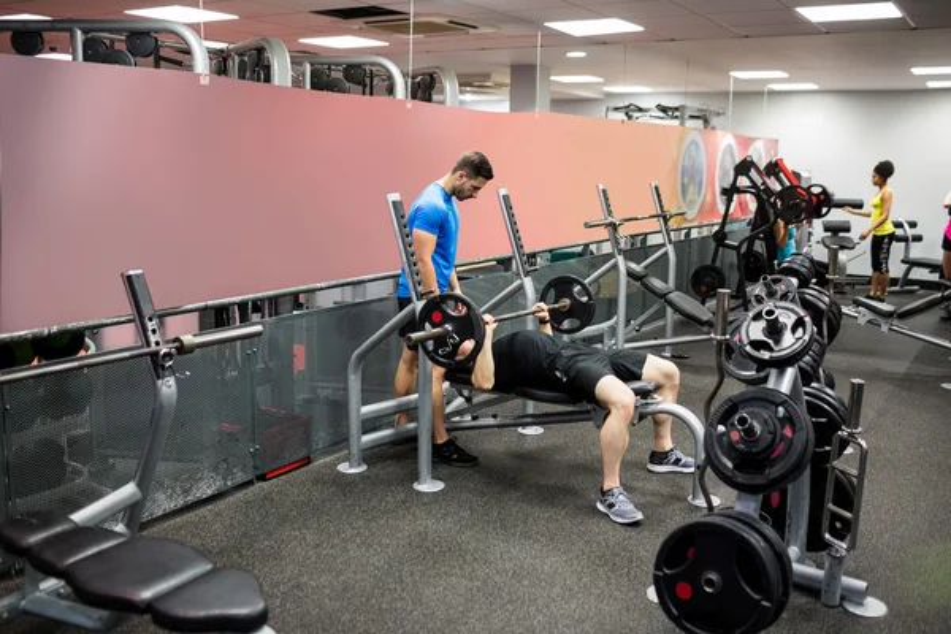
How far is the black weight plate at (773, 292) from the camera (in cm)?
371.9
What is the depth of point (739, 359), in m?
2.242
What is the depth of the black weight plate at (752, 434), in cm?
191.2
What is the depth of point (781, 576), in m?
1.886
